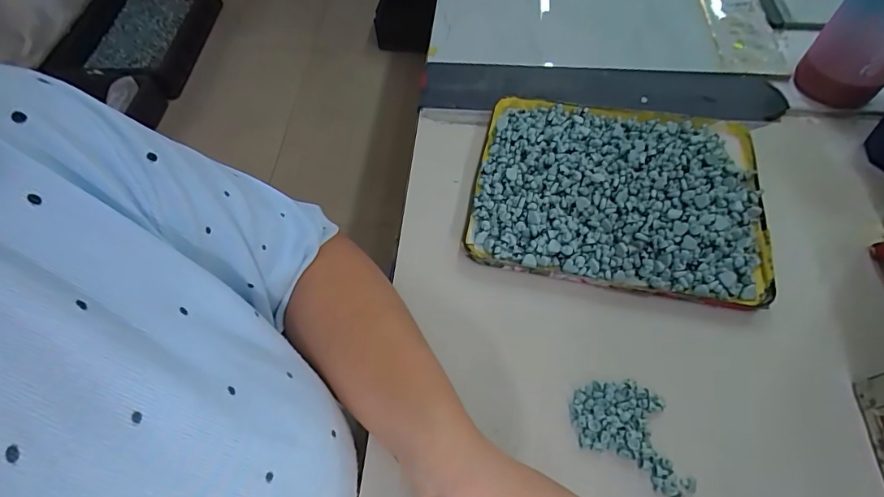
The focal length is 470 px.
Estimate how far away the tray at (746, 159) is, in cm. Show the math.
Opposite edges: (470, 190), (770, 233)
Physical size ≈ 27.1 cm
Size in pixels = √((770 − 470)² + (233 − 190)²) = 303 px
Depth = focal length × physical size ÷ size in pixels = 470 × 27.1 ÷ 303 = 42.0 cm
